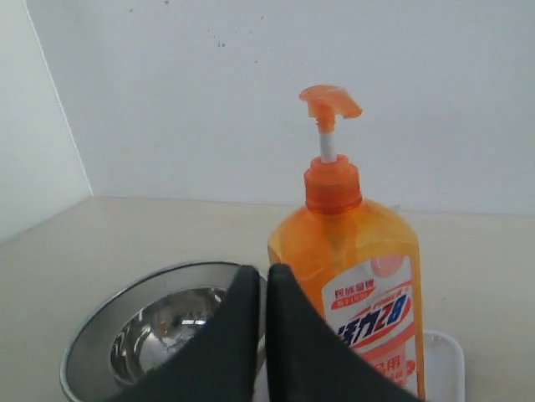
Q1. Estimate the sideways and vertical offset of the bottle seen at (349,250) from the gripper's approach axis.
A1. 2.1 inches to the right, 2.1 inches down

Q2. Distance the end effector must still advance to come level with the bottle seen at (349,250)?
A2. 4.7 inches

